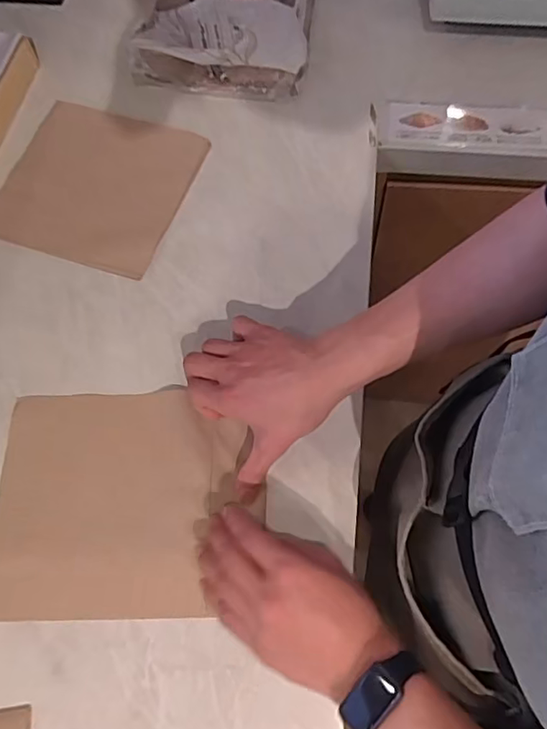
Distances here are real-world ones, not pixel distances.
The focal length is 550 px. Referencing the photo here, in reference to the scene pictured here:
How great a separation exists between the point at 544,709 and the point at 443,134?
60.6cm

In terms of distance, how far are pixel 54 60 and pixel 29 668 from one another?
71.6cm

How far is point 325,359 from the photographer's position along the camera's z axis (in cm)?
43.1

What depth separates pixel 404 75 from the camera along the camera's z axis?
27.07 inches

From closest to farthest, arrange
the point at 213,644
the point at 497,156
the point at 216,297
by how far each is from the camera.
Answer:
the point at 213,644
the point at 216,297
the point at 497,156

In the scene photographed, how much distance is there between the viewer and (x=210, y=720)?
1.375 feet

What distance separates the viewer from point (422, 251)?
74.4 cm

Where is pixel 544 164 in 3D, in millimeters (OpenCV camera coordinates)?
(314, -230, 637)

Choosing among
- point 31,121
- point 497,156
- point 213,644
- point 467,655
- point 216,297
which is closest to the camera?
point 467,655

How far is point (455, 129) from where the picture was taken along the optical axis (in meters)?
0.657

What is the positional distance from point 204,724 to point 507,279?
0.404 metres

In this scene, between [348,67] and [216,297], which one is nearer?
[216,297]

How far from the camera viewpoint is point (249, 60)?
661 mm

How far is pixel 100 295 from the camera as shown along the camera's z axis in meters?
0.579

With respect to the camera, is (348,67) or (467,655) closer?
(467,655)

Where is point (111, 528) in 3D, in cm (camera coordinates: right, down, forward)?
(-14.3, 14.6, 48.4)

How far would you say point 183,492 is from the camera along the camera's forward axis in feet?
1.608

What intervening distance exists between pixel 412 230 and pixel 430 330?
369 millimetres

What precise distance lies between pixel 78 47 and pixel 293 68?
0.980ft

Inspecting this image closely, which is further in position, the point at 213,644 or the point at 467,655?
the point at 213,644

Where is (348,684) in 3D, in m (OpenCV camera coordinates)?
(0.049, 0.209, 0.350)

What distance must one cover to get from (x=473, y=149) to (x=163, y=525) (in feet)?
1.767

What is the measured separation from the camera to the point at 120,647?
0.444m
